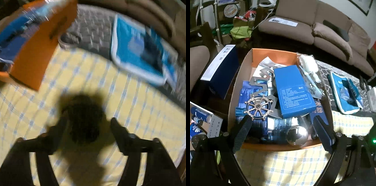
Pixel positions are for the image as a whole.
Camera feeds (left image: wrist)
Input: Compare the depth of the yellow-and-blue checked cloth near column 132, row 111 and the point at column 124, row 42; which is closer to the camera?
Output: the yellow-and-blue checked cloth near column 132, row 111
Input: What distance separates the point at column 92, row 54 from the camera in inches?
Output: 7.5 inches
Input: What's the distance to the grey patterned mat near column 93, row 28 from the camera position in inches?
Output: 8.7 inches
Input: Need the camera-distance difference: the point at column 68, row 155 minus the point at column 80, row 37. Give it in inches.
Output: -2.7 inches
